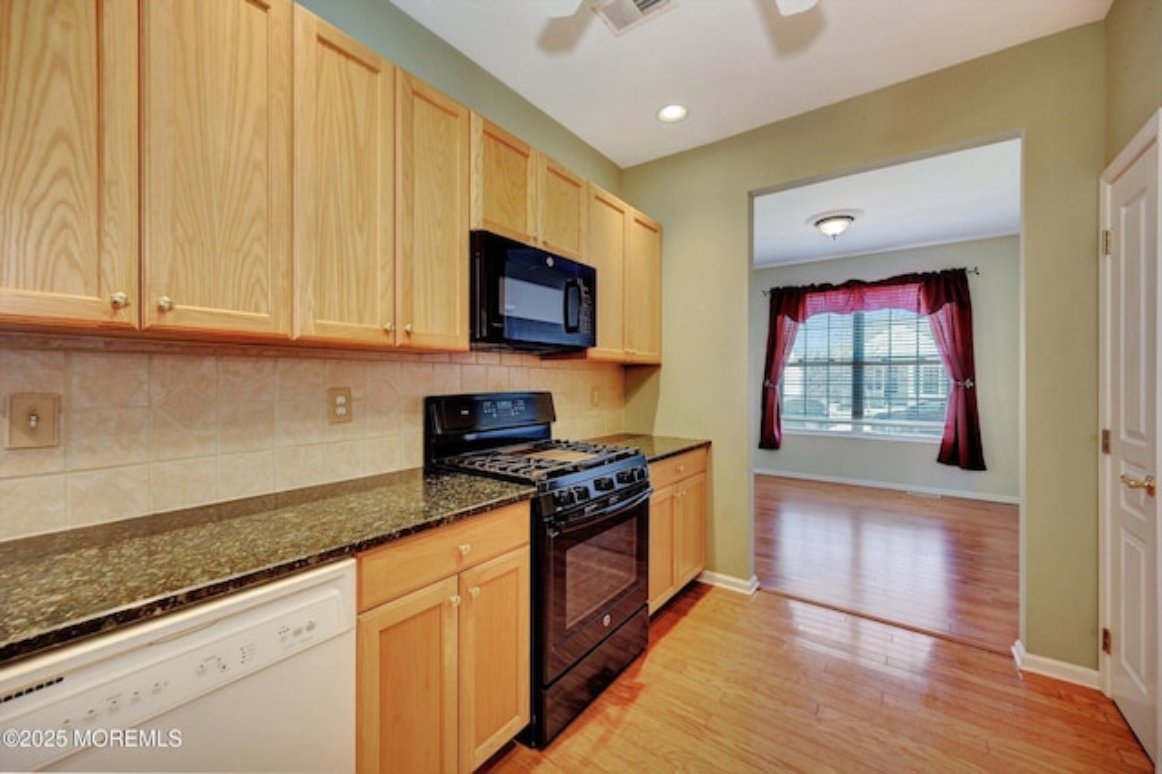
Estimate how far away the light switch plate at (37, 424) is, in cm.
113.6
